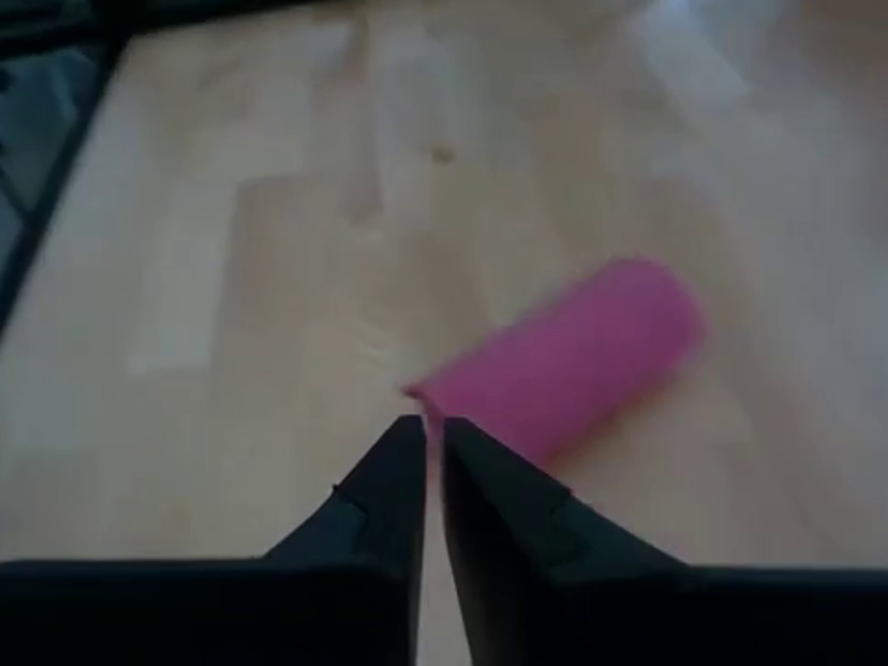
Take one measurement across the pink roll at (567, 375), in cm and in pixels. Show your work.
True span ≈ 4.8 cm
Edges: (529, 314), (596, 423)
Span in the image = √((596 - 529)² + (423 - 314)²) = 128 px
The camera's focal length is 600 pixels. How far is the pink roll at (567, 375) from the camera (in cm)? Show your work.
Depth = focal length · true span / span in the image = 600 · 4.8 / 128 = 22.5 cm
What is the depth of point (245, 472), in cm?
24.4
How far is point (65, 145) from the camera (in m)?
0.428
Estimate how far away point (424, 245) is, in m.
0.307
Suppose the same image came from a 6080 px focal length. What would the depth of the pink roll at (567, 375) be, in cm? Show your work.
Depth = focal length · true span / span in the image = 6080 · 4.8 / 128 = 228.0 cm
